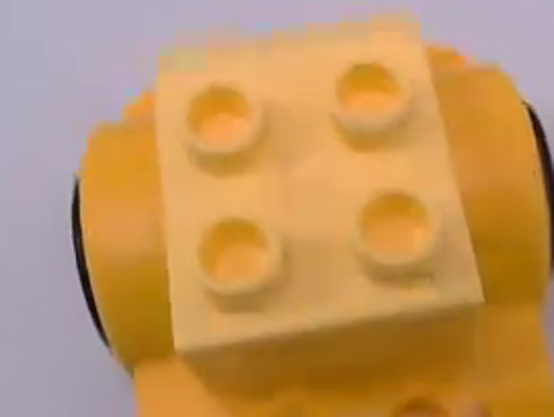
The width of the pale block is 3 cm.
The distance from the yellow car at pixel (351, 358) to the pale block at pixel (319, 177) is 2 cm.
